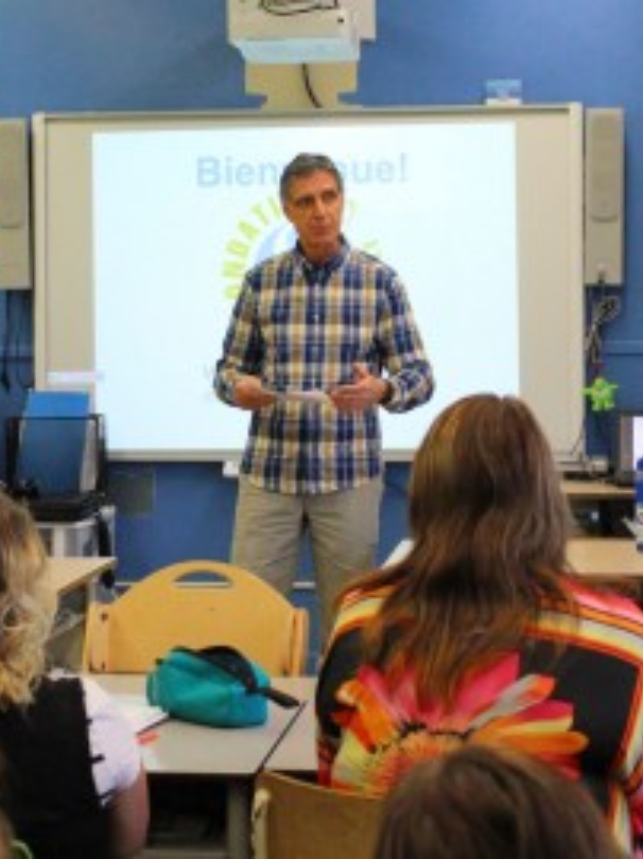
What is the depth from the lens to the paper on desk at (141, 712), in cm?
299.8
